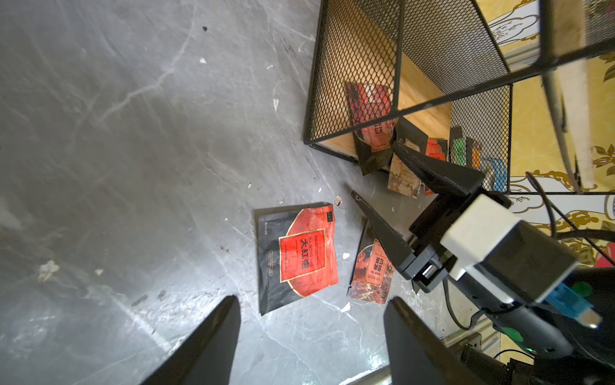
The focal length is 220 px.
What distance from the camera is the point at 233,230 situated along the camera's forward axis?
0.165m

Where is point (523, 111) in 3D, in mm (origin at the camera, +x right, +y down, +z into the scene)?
(663, -216, 662)

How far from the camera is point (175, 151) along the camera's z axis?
0.467ft

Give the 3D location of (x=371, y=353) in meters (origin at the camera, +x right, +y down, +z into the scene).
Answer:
(0.077, 0.193, 0.266)

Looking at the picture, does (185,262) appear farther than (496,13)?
No

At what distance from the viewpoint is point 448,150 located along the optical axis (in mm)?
393

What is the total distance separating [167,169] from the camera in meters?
0.140

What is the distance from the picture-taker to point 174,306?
0.465ft

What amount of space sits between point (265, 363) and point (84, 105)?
0.690 ft

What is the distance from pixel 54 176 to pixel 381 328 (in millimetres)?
333

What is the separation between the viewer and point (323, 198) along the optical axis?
0.221 meters

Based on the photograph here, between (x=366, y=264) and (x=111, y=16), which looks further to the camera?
(x=366, y=264)

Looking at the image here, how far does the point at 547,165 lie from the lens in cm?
60.5

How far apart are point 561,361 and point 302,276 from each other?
8.50 inches

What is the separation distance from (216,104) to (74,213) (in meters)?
0.100

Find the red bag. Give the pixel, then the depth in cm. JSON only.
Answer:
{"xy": [299, 256], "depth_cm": 20.0}

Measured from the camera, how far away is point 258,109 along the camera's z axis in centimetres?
17.8

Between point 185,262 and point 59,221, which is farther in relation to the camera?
point 185,262
